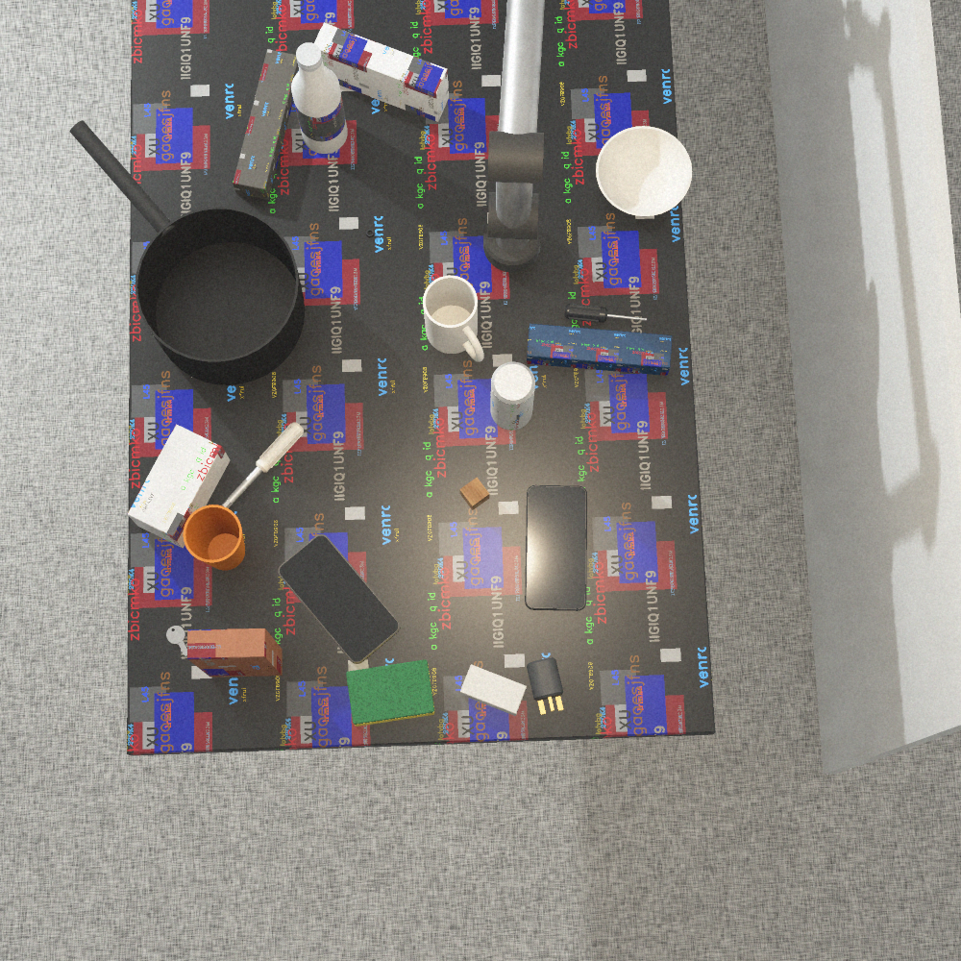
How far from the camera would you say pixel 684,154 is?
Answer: Approx. 2.38 metres.
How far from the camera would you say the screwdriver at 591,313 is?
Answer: Approx. 2.35 metres.
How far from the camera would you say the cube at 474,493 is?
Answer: Approx. 2.29 metres.
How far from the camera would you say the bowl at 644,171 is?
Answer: Approx. 2.41 metres.
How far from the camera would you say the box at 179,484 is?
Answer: Approx. 2.25 metres.
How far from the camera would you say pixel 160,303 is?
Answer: Approx. 2.37 metres.
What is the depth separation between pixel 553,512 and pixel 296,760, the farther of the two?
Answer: Approx. 0.72 metres.
